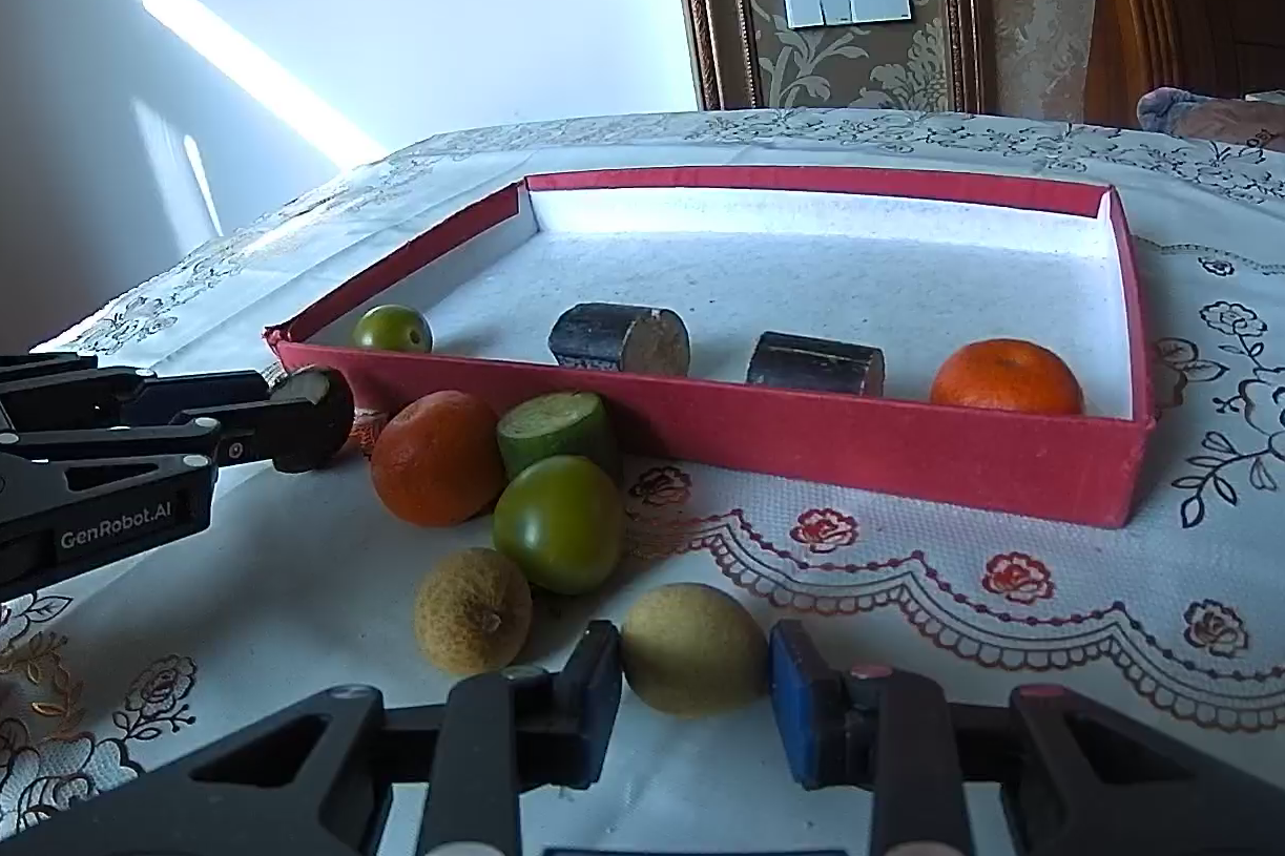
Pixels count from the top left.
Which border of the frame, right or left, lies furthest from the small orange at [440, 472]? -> right
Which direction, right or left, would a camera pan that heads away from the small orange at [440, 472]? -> right
